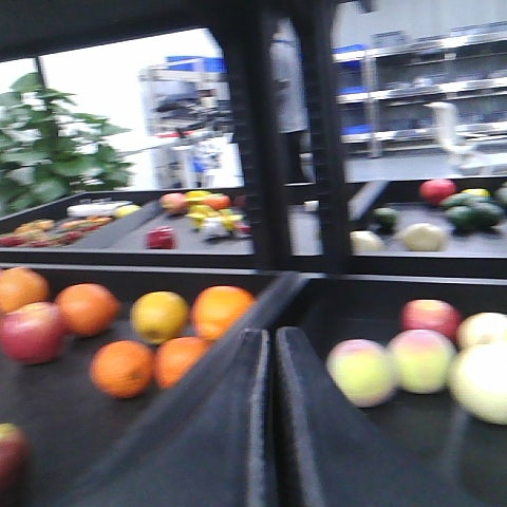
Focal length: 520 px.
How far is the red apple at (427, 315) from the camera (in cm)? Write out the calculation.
Physical size ≈ 7.5 cm
Endpoints: (403, 310), (459, 322)
Apparent size = √((459 - 403)² + (322 - 310)²) = 57 px
Distance from the camera = focal length × physical size / apparent size = 520 × 7.5 / 57 = 68.4 cm
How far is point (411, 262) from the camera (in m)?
0.905
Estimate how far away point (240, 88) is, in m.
0.856
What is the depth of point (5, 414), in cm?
69.2
